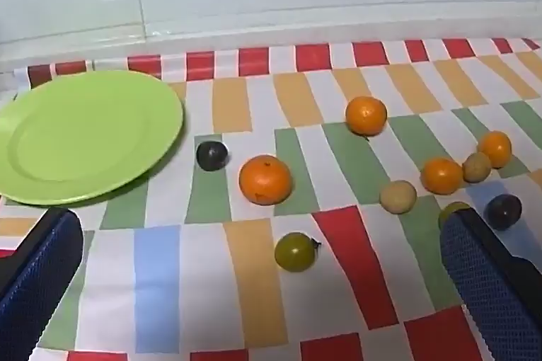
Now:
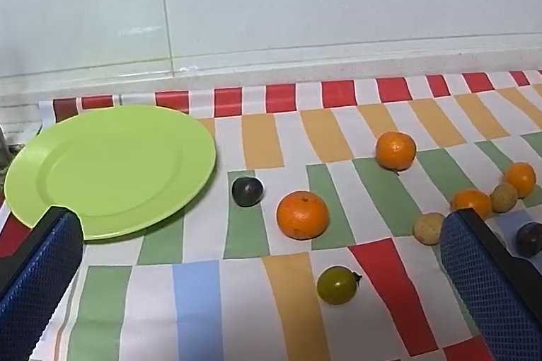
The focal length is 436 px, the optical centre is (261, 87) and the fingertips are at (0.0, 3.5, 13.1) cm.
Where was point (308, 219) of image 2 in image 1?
[270, 184]
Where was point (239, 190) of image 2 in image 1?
[203, 154]
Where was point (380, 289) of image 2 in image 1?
[341, 258]
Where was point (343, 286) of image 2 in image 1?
[300, 252]
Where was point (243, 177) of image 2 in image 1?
[208, 141]
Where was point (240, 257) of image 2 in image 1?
[201, 222]
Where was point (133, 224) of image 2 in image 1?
[97, 188]
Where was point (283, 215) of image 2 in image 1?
[245, 180]
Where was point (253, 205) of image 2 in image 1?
[218, 169]
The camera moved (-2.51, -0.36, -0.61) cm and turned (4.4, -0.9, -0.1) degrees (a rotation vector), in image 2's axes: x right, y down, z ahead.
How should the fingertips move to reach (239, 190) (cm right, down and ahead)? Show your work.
Same point in image 1: (203, 154)
Lens distortion: small
With the camera's turn undone = (203, 154) rotated by (-4.4, 0.9, 0.1) degrees = (209, 188)
Shift in x = 209 - 239 = -30 px
Pixels from centre = 209 - 261 = -52 px
Depth = (focal length · move right - pixels from centre · move ahead) / shift = (436 · (-2.51) - (-52) · (-0.61)) / (-30) = (-1094.36 - 31.72) / (-30) = -1126.08 / (-30) = 37.5 cm
Right of the camera ≈ -1.9 cm
Down from the camera ≈ 9.0 cm
From the fingertips = (right, down, depth) - fingertips = (-1.9, 9.0, 37.5) - (0.0, 3.5, 13.1) = (-1.9, 5.5, 24.4) cm
Between the fingers? no
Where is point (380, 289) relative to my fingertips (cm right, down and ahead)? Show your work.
Same point in image 1: (341, 258)
Lens distortion: too large to triangulate
Depth ≈ 28.7 cm
Right of the camera ≈ 8.7 cm
Down from the camera ≈ 14.8 cm
From the fingertips = (right, down, depth) - fingertips = (8.7, 14.8, 28.7) - (0.0, 3.5, 13.1) = (8.7, 11.3, 15.6) cm
Between the fingers? no
